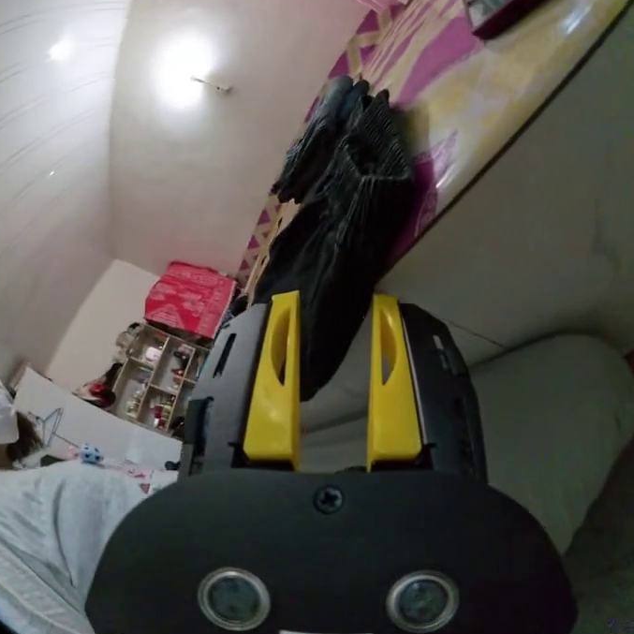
How much is the distance from the spot at pixel [245, 124] to the spot at pixel [191, 337], in centimeters? A rough figure will do. Say it as you would aloud.
Answer: Two hundred sixty-two centimetres
Figure out whether the spot at pixel [191, 337] or the spot at pixel [150, 110] is nearer the camera.
Answer: The spot at pixel [150, 110]
How far is the spot at pixel [151, 416] from me, looking through this camera, in centimeters? A rough figure will do. Say it as you would aloud.
Answer: Two hundred ninety-eight centimetres
Depth difference? the spot at pixel [209, 232] vs. the spot at pixel [245, 124]. [centimeters] A rough figure will do. Say it as you would aloud.
Answer: One hundred eleven centimetres
what depth is the spot at pixel [154, 411] at
[centimeters] A rough figure will do. Say it as you would aloud.
Answer: Three hundred two centimetres
I'd like the distance from the camera to the spot at pixel [342, 111]. [centimeters] A rough figure will do. Say it as you would aloud.
Answer: Fifty-five centimetres
what's the real distance the spot at pixel [151, 416] to the spot at pixel [342, 111]
[centimeters] A rough figure will do. Say it as you would aloud.
Answer: Three hundred seventy-five centimetres
